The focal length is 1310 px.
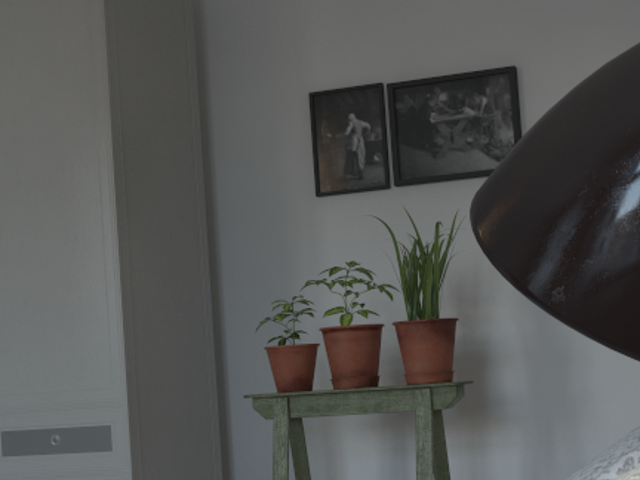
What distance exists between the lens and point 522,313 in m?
4.06

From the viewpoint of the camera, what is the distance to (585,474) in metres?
1.40

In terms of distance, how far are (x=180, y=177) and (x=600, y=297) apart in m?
3.81

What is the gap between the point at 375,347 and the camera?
3705mm

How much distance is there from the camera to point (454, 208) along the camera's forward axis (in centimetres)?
416

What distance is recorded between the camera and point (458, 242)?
415cm

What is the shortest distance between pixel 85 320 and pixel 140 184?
0.44 metres

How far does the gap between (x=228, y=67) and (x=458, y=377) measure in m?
1.30

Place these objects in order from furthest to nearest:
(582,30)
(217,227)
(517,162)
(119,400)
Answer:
(217,227), (582,30), (119,400), (517,162)

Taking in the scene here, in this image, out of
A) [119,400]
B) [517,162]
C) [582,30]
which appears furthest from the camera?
[582,30]

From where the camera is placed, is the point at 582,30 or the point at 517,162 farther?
the point at 582,30

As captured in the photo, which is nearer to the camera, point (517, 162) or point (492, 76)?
point (517, 162)

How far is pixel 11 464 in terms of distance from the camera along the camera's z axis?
149 inches

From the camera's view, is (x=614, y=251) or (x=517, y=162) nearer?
(x=614, y=251)

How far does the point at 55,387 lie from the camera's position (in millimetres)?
3749

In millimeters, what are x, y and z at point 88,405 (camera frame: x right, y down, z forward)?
(-656, 468, 3702)

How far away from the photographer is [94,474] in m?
3.68

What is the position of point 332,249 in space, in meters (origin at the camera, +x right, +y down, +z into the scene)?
(0.04, 0.03, 4.28)

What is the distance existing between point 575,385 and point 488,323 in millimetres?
331

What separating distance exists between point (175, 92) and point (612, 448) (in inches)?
116

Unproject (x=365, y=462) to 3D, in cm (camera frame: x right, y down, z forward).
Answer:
(15, 72, 419)

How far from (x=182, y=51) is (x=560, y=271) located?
3959 millimetres

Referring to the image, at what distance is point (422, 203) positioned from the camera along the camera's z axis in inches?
165
